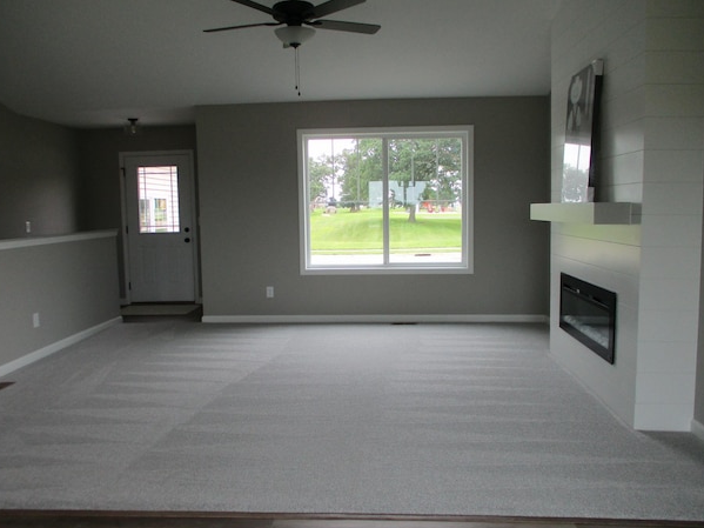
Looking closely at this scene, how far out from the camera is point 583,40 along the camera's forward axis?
3991 millimetres

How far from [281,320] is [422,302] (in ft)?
5.30

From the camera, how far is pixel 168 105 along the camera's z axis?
635 centimetres

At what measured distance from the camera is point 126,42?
4.96m

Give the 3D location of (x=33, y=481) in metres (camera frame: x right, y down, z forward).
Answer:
(-1.54, 1.05, 2.78)

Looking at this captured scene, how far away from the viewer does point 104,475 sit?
9.27ft

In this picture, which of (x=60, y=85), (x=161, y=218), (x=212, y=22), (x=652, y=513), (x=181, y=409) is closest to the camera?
(x=652, y=513)

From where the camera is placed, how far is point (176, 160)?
7.80m

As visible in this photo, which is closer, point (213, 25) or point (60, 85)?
point (213, 25)

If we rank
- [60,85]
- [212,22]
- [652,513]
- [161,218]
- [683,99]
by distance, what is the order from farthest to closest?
[161,218]
[60,85]
[212,22]
[683,99]
[652,513]

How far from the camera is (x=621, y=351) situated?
346cm

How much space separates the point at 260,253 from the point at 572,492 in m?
4.59

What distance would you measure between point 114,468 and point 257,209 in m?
3.99

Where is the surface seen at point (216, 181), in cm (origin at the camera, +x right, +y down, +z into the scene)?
(-153, -93, 651)

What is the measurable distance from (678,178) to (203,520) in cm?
295

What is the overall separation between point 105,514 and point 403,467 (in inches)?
54.4

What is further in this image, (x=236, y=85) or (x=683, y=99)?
(x=236, y=85)

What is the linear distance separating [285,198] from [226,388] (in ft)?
9.42

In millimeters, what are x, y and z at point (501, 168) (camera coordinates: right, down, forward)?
(1628, -1039, 6330)

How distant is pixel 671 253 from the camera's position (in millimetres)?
3195

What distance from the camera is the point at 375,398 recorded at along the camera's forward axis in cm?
392

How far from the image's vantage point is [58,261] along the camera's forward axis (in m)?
5.47

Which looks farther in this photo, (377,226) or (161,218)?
(161,218)
